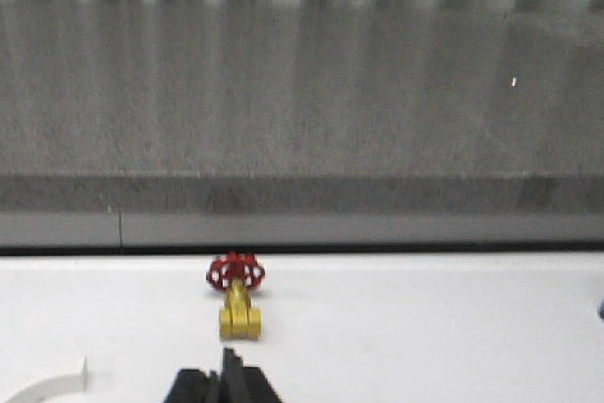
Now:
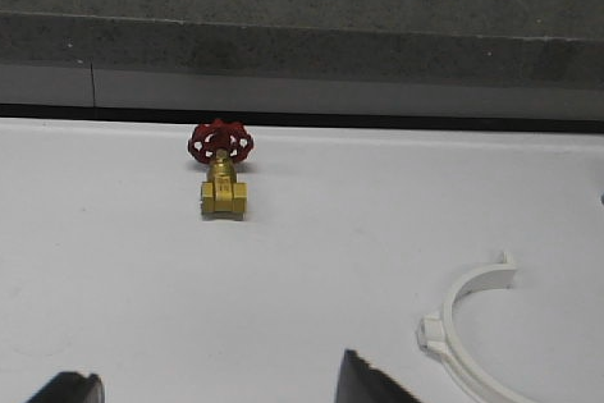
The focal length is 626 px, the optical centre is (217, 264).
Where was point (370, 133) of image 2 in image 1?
[373, 261]
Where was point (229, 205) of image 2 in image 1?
[245, 328]
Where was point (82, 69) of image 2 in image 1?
[111, 216]
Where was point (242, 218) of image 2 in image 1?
[257, 339]
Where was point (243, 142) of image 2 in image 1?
[257, 273]
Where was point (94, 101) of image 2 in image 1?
[120, 241]
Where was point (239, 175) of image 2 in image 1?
[254, 301]
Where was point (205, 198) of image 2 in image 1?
[223, 323]
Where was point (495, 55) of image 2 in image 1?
[480, 190]
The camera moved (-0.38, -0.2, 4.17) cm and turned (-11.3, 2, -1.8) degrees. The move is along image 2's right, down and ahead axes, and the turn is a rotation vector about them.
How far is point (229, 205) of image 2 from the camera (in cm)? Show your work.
Same point in image 1: (245, 328)
Lens distortion: small
Corrected for the turn = (245, 328) rotated by (11.3, -2, 1.8) degrees = (223, 205)
Disparity in x = 223 − 229 = -6 px, too small to triangulate
Depth by eye ≈ 47.4 cm
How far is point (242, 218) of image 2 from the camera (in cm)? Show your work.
Same point in image 1: (257, 339)
Lens distortion: small
Corrected for the turn = (257, 339) rotated by (11.3, -2, 1.8) degrees = (234, 216)
Disparity in x = 234 − 242 = -8 px, too small to triangulate
Depth by eye ≈ 48.5 cm
